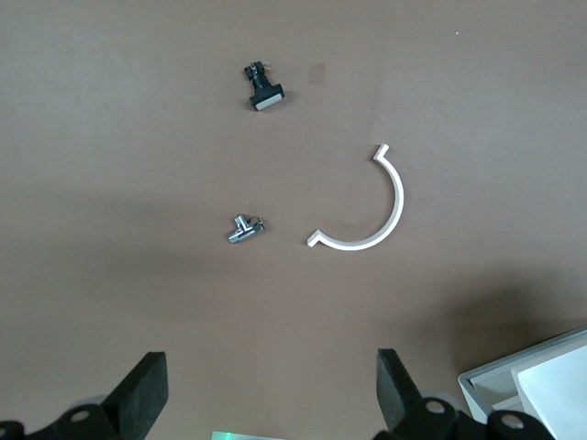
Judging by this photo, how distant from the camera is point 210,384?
62.7 cm

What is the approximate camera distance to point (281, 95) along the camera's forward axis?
516 millimetres

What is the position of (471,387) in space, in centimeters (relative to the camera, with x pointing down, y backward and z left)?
(27.7, -59.6, -29.7)

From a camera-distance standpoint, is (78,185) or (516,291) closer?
(78,185)

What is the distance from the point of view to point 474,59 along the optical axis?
20.68 inches

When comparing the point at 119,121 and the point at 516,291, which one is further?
the point at 516,291

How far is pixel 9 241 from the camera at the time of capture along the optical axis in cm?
57.3

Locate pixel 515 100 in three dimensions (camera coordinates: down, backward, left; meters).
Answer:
(-0.189, -0.537, -0.334)

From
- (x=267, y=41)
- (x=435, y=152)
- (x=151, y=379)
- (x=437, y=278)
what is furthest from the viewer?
(x=437, y=278)

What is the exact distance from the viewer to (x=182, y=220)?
569mm

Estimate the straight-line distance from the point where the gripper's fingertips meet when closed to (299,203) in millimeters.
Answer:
413

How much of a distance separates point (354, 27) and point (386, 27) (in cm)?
4.7

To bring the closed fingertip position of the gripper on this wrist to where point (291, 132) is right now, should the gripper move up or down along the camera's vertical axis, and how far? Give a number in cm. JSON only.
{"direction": "up", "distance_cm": 20.2}

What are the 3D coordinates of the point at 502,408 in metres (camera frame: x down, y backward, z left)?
(0.284, -0.542, -0.317)

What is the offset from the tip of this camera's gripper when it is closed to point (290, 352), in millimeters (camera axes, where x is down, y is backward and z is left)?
(161, -452, 0)

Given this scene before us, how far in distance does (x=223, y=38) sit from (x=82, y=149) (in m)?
0.275

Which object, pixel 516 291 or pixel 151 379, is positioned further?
pixel 516 291

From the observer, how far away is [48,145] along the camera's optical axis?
0.544 meters

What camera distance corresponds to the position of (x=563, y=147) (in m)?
0.552

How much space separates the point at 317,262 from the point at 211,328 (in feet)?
0.706

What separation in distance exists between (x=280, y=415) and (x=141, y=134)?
0.537m

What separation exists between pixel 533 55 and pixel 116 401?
0.658m

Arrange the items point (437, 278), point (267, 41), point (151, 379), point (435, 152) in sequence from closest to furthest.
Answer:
point (151, 379) < point (267, 41) < point (435, 152) < point (437, 278)

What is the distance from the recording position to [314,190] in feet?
1.843

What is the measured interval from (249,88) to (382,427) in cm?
63.2

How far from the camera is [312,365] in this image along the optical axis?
62.2cm

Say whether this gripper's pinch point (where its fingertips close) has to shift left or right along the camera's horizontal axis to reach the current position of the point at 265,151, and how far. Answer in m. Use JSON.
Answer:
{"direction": "left", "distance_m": 0.037}
